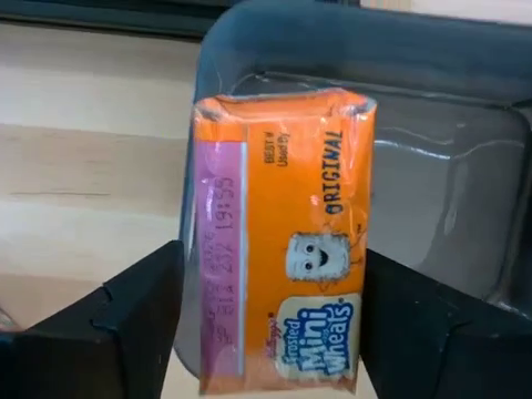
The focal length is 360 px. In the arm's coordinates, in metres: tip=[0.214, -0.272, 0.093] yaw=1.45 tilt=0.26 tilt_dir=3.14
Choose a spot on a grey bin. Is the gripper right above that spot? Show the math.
Grey bin: at (457, 67)
Going straight down, the gripper lands at: (268, 258)
Offset right in the image ≈ 0.104 m
Offset up in the image ≈ 0.079 m
Image right, in the arm's axes = (cos(yaw), sin(yaw)) = (cos(1.45), sin(1.45)) = (0.121, 0.993)
Image up, in the arm's axes = (-sin(yaw), cos(yaw)) = (-0.993, 0.121)
Move = offset right × image right + offset up × image up = 0.104 × (0.121, 0.993) + 0.079 × (-0.993, 0.121) = (-0.066, 0.113) m
New position = tip + move = (0.214, -0.272) + (-0.066, 0.113) = (0.148, -0.159) m
Distance to move = √((-0.066)² + 0.113²) = 0.131 m
Lined up (within 0.02 m)? 0.131 ≥ 0.02, so no
